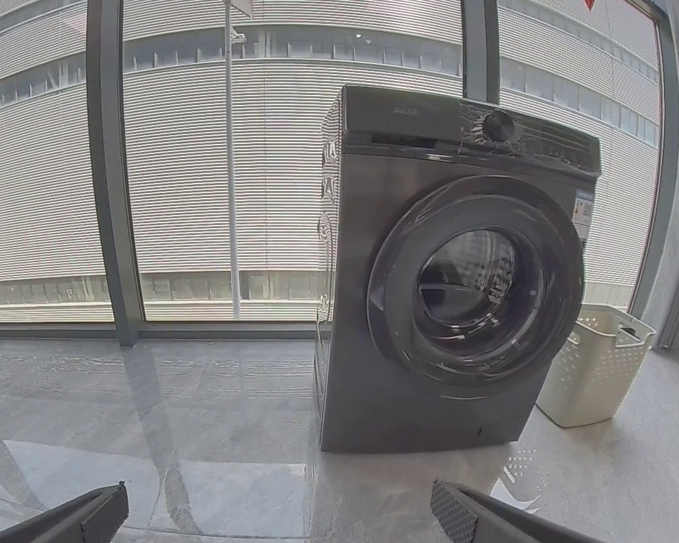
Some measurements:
Hey, which is nearer the camera, the washing machine at (456,275) or the spot at pixel (64,309)? Answer in a sentence. Answer: Measured from the camera, the closer of the washing machine at (456,275) and the spot at pixel (64,309) is the washing machine at (456,275).
What distance is the spot at pixel (522,147) from the camera at (centimeters)? Answer in a sentence. Answer: The spot at pixel (522,147) is at a depth of 60 cm.
please estimate depth for the spot at pixel (188,326)
Give it in centimeters. Answer in a sentence. Answer: The photo places the spot at pixel (188,326) at a depth of 135 cm.
For this photo, is the spot at pixel (119,330) or the spot at pixel (225,421) closer to the camera? Answer in a sentence. Answer: Looking at the spot at pixel (119,330) and the spot at pixel (225,421), what sits nearer the lens is the spot at pixel (225,421).
